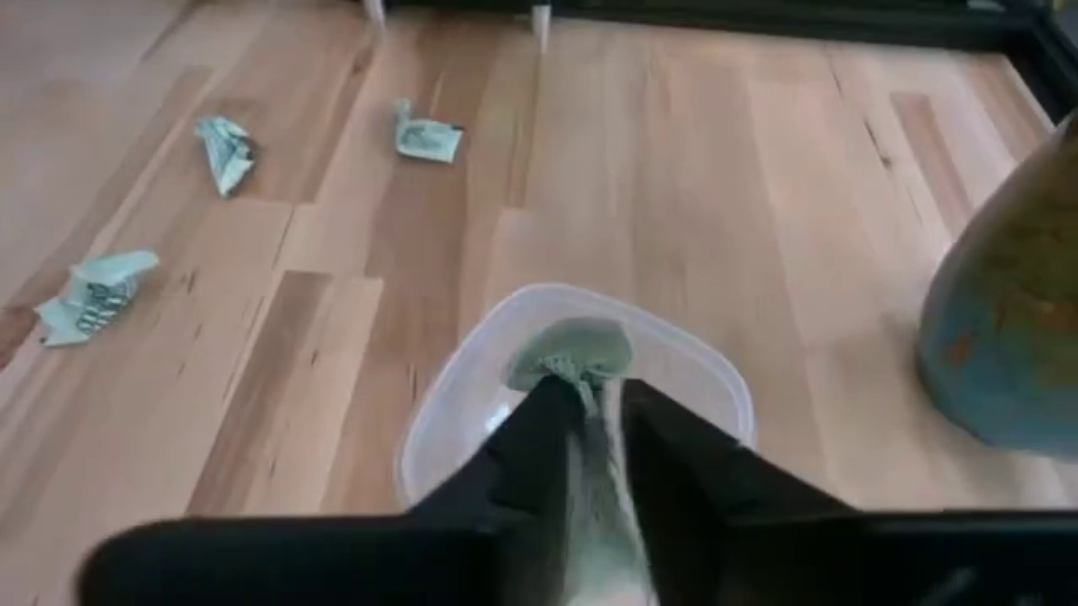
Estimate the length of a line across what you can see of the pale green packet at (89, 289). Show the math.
Actual size ≈ 2.7 cm
Endpoints: (71, 270), (116, 316)
Apparent size = √((116 − 71)² + (316 − 270)²) = 64 px
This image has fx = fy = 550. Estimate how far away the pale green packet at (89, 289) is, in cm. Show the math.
Distance from the camera = focal length × actual size / apparent size = 550 × 2.7 / 64 = 23.2 cm
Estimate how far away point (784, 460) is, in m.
0.201
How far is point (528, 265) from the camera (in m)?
0.244
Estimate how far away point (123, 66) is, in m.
0.306
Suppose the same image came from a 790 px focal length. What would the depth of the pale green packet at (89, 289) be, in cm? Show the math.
Distance from the camera = focal length × actual size / apparent size = 790 × 2.7 / 64 = 33.3 cm
